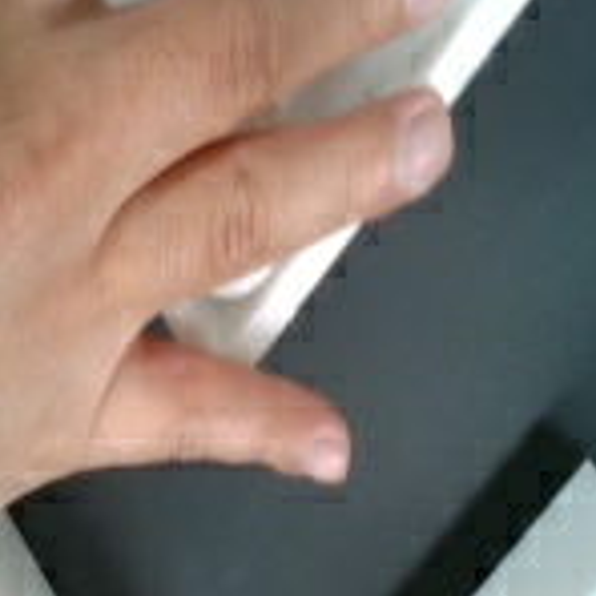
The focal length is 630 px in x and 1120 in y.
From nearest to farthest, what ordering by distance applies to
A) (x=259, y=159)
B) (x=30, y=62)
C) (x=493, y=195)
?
(x=30, y=62)
(x=259, y=159)
(x=493, y=195)

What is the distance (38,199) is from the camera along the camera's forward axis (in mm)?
106

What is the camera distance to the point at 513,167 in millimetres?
192

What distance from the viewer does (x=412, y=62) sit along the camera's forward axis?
0.169 metres

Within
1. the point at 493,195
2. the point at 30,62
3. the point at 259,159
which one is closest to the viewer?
the point at 30,62

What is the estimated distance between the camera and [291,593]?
0.678 ft

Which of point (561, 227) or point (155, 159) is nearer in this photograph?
point (155, 159)

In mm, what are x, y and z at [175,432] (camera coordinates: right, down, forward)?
(-28, 18, 145)

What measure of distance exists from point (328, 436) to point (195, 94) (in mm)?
61

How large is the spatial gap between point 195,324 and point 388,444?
0.068m

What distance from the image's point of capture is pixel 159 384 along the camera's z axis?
144mm

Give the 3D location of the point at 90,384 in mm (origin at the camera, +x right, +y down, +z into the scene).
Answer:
(-43, 10, 128)

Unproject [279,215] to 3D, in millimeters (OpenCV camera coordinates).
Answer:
(-4, -9, 130)

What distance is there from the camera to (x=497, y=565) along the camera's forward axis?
0.212 metres

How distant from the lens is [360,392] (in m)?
0.198

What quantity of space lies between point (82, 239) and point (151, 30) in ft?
0.081

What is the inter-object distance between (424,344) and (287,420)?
0.062 meters

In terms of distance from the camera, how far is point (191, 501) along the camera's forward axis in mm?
198

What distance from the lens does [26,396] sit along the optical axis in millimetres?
113

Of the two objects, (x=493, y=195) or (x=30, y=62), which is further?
(x=493, y=195)

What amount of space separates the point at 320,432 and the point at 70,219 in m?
0.068

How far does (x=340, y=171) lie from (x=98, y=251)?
0.162ft
